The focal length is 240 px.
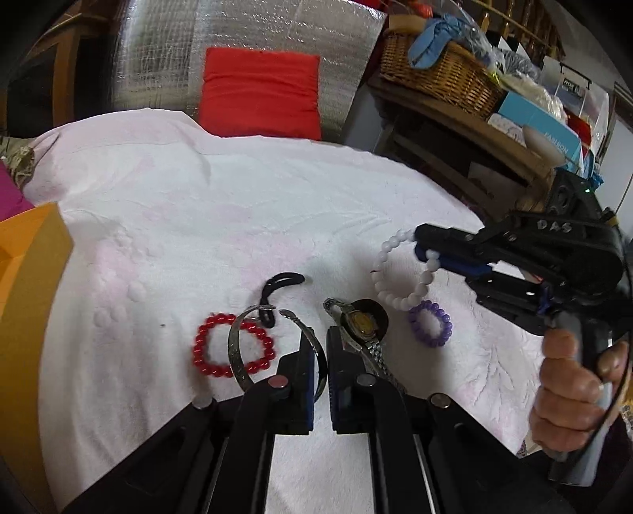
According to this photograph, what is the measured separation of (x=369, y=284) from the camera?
0.840 feet

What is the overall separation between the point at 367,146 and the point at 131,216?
3.766 feet

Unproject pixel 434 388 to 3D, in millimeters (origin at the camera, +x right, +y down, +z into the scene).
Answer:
(110, 108, 188)

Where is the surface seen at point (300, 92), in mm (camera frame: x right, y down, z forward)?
(-53, -599, 649)

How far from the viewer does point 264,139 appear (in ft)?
1.70

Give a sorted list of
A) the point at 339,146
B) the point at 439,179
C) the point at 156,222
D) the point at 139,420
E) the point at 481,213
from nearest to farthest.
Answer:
the point at 139,420 → the point at 156,222 → the point at 339,146 → the point at 481,213 → the point at 439,179

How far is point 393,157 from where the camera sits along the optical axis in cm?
108.4

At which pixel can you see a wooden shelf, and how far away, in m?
[454, 118], 0.527 m

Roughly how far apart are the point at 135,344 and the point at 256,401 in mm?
154

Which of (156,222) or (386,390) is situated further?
(156,222)

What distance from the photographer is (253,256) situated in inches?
9.43

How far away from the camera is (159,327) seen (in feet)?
0.55

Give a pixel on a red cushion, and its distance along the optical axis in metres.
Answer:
[260,94], 0.591 metres

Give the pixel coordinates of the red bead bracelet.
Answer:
[213,348]

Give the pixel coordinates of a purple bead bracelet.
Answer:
[429, 324]

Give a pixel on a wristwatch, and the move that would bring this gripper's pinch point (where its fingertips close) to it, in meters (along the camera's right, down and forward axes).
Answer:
(362, 324), offset (0.039, 0.009, 0.069)

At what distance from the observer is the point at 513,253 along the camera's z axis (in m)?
0.11

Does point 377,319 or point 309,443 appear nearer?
point 309,443

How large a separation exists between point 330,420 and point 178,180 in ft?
1.21

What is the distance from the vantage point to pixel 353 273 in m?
0.26

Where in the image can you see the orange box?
(28, 285)

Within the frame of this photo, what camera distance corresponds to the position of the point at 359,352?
186 mm

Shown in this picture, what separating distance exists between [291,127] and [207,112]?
266 mm
